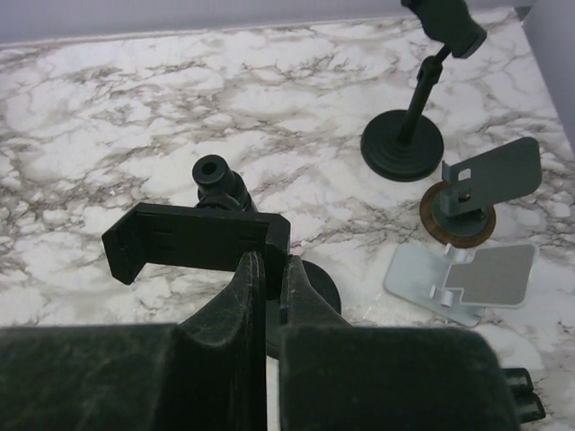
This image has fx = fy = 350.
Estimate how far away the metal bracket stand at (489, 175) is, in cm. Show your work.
Real span: about 15.0 cm
Endpoints: (431, 234), (527, 137)
Span in the image = sqrt((527 - 431)^2 + (234 - 137)^2) = 136 px
Distance from the camera = focal length * real span / span in the image = 350 * 15.0 / 136 = 38.6 cm
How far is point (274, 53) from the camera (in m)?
0.581
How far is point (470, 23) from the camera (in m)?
0.285
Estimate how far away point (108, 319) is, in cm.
42.9
